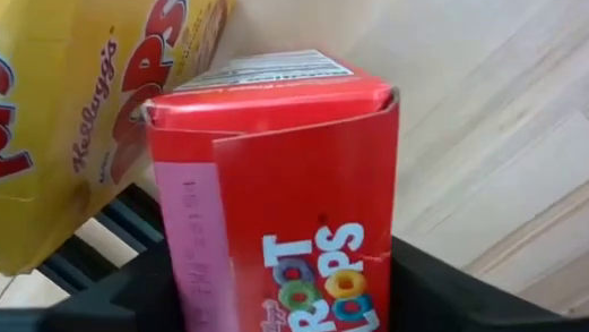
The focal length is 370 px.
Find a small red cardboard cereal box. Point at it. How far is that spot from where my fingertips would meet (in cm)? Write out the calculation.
Where the fingertips would meet: pixel (282, 239), depth ≈ 11.0 cm
Small red cardboard cereal box: pixel (274, 210), depth ≈ 6.4 cm
Ahead = object depth − fingertip depth = 6.4 − 11.0 = -4.6 cm
Right of the fingertips ≈ -0.6 cm
Down from the fingertips ≈ -1.3 cm
Distance = √(ahead² + right² + down²) = √((-4.6)² + (-0.6)² + (-1.3)²) = 4.8 cm
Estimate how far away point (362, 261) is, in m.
0.067
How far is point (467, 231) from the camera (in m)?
0.184
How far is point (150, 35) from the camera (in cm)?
9.3
